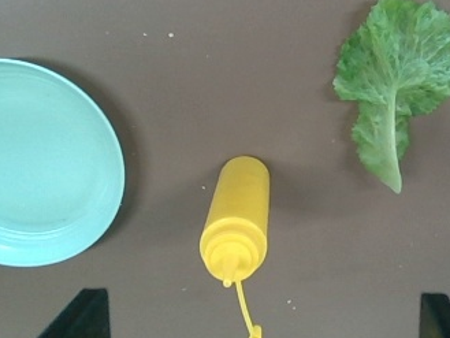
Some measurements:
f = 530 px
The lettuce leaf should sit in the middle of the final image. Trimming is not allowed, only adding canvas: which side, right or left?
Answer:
right
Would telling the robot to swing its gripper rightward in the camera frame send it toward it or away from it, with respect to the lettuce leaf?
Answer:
toward it
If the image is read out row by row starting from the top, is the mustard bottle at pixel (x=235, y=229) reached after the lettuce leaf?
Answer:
yes
